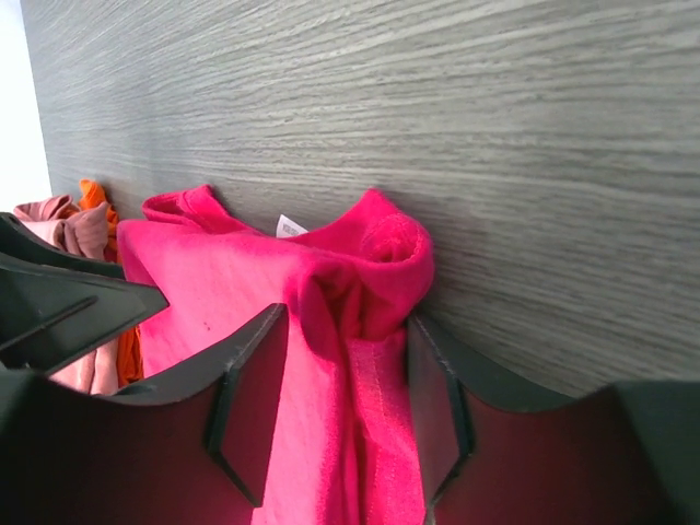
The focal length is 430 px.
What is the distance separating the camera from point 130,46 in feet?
0.98

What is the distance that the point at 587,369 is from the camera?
11.1cm

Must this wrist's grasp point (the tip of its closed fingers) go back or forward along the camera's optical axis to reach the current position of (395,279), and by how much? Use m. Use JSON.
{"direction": "back", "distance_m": 0.025}

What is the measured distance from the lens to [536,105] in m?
0.11

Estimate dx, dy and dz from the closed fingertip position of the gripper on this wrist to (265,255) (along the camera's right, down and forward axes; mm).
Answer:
(-28, -20, 2)

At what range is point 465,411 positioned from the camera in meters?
0.07

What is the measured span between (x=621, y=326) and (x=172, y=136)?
0.27 meters

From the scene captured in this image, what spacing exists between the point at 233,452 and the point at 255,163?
0.15 metres

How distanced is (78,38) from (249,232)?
32.3 centimetres

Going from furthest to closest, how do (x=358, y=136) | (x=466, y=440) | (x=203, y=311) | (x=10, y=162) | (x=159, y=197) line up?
1. (x=10, y=162)
2. (x=159, y=197)
3. (x=203, y=311)
4. (x=358, y=136)
5. (x=466, y=440)

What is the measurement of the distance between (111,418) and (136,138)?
32.6 cm

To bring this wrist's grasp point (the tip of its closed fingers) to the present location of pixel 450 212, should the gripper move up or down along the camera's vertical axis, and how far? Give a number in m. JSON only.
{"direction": "up", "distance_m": 0.033}

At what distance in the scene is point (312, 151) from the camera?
17.5 centimetres

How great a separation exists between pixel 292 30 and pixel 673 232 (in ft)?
0.49

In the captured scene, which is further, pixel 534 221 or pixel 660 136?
pixel 534 221

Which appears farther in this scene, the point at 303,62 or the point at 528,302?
the point at 303,62

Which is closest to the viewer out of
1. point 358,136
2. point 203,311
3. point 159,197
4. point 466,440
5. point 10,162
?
point 466,440

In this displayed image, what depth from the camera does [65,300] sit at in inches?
8.41

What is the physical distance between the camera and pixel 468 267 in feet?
0.43

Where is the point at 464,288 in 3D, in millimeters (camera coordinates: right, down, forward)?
(35, 8, 134)

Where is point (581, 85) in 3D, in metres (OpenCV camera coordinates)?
(0.054, -0.042, 0.100)

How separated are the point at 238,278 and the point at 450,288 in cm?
8.2

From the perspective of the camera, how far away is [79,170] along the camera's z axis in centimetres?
46.1

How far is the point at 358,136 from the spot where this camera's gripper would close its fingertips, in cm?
6.4

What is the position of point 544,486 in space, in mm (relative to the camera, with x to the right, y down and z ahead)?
(22, 26, 49)

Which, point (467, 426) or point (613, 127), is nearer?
point (467, 426)

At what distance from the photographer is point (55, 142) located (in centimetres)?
52.7
